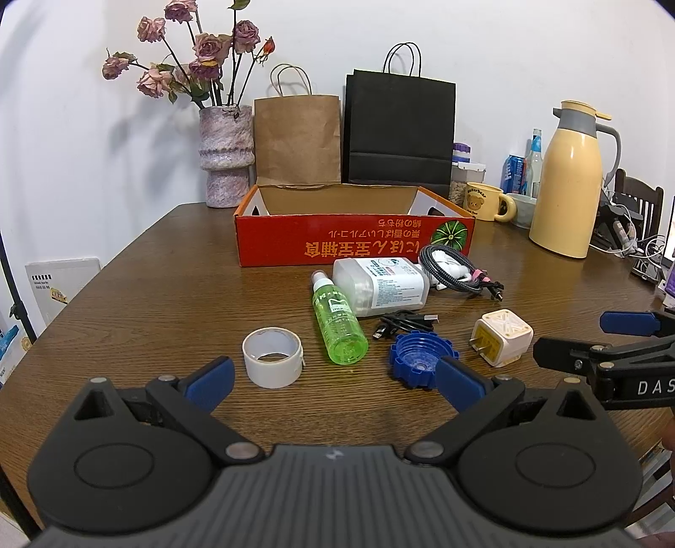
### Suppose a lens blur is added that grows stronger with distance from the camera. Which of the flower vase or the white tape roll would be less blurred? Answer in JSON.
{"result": "the white tape roll"}

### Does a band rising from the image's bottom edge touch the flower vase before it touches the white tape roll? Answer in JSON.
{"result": "no"}

